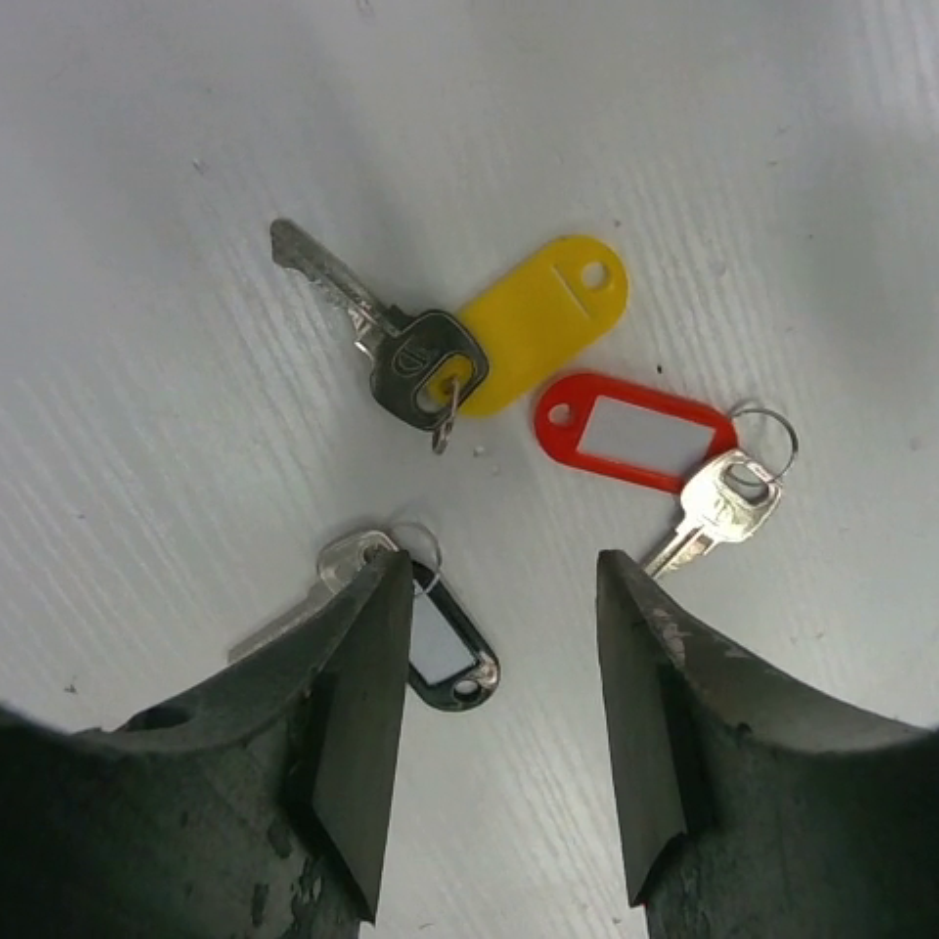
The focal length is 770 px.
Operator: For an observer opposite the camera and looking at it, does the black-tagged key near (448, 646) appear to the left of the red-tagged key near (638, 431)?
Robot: No
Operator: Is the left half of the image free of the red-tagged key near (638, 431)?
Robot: Yes
